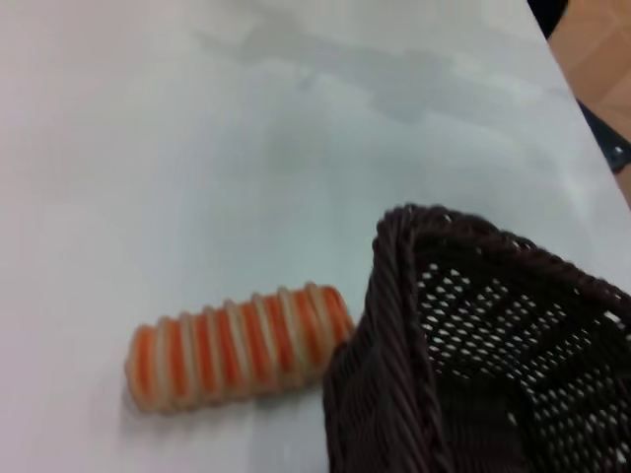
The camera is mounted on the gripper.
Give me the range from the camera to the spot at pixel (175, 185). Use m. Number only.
0.403
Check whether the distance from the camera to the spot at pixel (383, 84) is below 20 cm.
no
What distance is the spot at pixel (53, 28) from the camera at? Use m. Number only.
0.481
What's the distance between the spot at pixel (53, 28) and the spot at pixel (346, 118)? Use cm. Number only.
24.3
